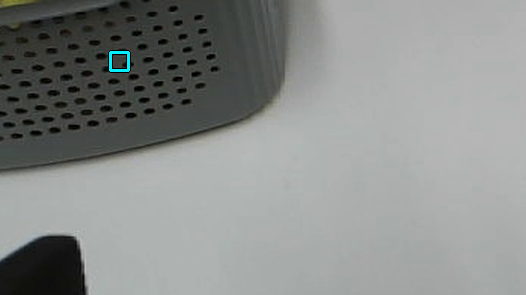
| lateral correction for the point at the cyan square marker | left |
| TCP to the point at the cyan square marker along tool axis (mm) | 264 |
